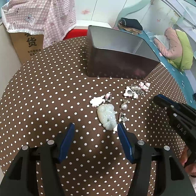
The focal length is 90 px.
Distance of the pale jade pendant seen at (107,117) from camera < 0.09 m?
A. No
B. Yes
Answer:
A
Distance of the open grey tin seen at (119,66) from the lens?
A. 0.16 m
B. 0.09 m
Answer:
A
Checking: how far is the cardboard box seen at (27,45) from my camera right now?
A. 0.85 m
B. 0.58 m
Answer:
B
